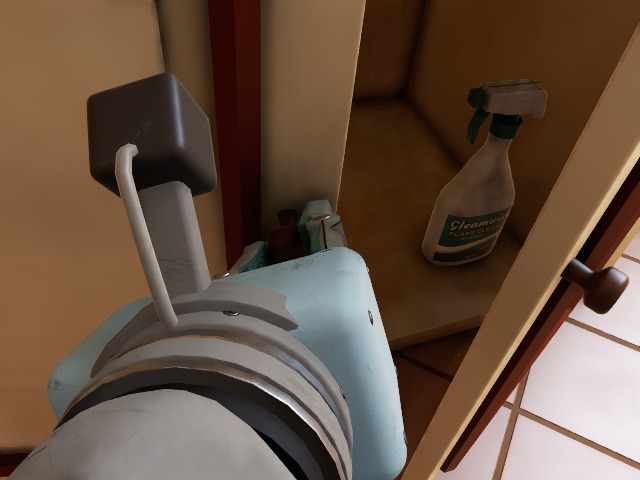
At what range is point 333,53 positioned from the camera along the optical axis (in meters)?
0.230

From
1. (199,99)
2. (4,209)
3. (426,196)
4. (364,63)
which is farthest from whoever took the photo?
(364,63)

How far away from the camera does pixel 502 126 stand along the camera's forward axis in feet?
2.041

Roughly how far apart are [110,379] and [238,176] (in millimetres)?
165

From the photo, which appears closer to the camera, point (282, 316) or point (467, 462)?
point (282, 316)

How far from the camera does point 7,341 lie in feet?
1.198

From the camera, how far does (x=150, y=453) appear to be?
0.084m

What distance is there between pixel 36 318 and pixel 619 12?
0.605 m

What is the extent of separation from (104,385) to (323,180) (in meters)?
0.186

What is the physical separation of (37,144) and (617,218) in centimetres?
27.6

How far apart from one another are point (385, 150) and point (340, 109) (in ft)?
2.289

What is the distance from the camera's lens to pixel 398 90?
1.037m

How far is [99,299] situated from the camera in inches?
13.42

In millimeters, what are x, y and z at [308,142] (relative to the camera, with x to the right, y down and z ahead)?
(-5, -46, 263)

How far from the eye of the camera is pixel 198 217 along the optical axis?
0.305m

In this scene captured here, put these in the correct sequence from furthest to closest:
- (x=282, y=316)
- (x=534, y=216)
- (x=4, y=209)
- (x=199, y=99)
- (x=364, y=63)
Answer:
(x=364, y=63) → (x=534, y=216) → (x=4, y=209) → (x=199, y=99) → (x=282, y=316)

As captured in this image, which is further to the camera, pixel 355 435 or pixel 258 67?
pixel 258 67

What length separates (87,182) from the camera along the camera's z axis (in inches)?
10.70

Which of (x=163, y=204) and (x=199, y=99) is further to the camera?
(x=199, y=99)

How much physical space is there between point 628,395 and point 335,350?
703 millimetres

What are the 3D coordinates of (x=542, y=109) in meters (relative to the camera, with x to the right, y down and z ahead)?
(0.246, -0.144, 0.622)

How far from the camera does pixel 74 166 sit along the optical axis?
0.264 metres

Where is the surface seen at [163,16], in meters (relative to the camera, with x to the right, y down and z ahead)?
(-0.061, -0.088, 0.220)
